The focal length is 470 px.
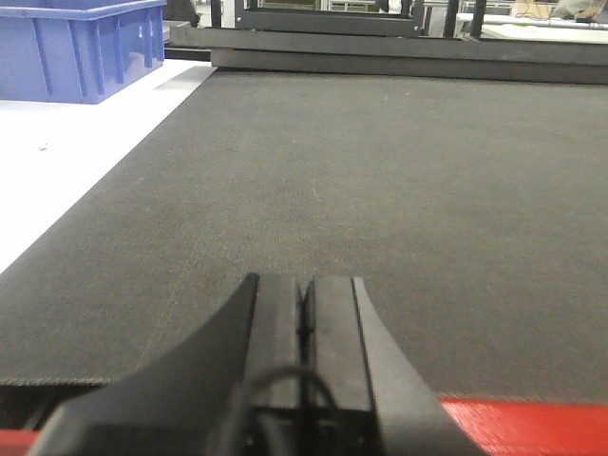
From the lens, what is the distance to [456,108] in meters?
0.82

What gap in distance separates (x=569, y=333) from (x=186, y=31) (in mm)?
963

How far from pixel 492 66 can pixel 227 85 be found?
591 mm

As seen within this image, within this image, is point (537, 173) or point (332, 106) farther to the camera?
point (332, 106)

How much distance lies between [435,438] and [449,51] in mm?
1094

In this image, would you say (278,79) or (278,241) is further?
(278,79)

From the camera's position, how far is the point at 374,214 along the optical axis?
44.4 cm

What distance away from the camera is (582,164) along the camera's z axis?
1.920ft

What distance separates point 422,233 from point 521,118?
0.49 metres

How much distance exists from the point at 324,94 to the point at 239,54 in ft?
0.88

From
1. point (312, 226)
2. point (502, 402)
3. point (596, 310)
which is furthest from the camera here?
point (312, 226)

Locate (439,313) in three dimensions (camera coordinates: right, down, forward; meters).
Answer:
(0.097, 0.071, 0.312)

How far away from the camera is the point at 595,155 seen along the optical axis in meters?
0.62

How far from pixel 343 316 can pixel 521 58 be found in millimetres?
1111

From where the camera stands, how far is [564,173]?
1.829 feet

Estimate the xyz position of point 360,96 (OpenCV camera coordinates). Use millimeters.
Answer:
(128, -210, 888)

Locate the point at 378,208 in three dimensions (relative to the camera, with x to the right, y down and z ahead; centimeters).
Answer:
(8.3, 0.1, 45.5)

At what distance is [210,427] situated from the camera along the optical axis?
6.0 cm

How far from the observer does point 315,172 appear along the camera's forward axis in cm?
54.0

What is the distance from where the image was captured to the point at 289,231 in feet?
1.34

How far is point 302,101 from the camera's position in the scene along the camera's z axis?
0.85 m

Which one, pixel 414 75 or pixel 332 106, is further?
pixel 414 75

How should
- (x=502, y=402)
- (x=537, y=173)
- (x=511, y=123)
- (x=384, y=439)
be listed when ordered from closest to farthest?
(x=384, y=439), (x=502, y=402), (x=537, y=173), (x=511, y=123)
